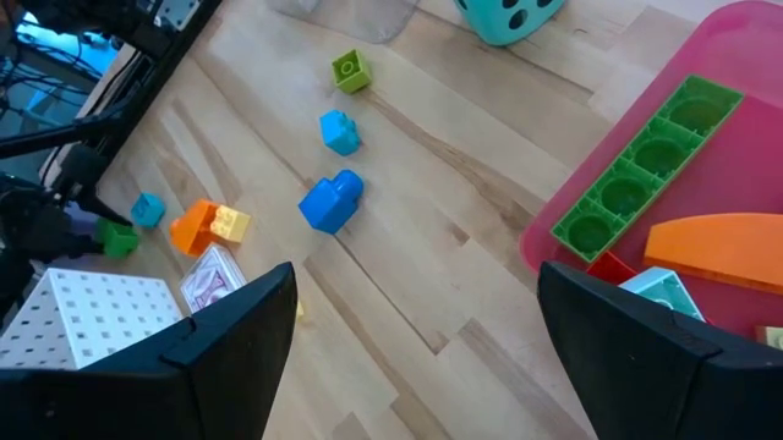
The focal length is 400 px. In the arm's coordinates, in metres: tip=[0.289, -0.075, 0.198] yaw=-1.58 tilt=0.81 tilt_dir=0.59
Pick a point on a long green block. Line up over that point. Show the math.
Long green block: pixel (642, 154)
Going straight down, the gripper lands at: (555, 315)
Error right in the image ≈ 0.067 m
Error up in the image ≈ 0.097 m
Image right, in the arm's axes = (cos(yaw), sin(yaw)) = (cos(-1.58), sin(-1.58)) = (-0.009, -1.000)
Image up, in the arm's axes = (-sin(yaw), cos(yaw)) = (1.000, -0.009)
Move = error right × image right + error up × image up = 0.067 × (-0.009, -1.000) + 0.097 × (1.000, -0.009) = (0.096, -0.068) m
Goal = tip + move = (0.289, -0.075) + (0.096, -0.068) = (0.385, -0.143) m
Length of the move = √(0.096² + (-0.068)²) = 0.118 m
Lined up before the move (within 0.02 m)? 0.118 ≥ 0.02, so no
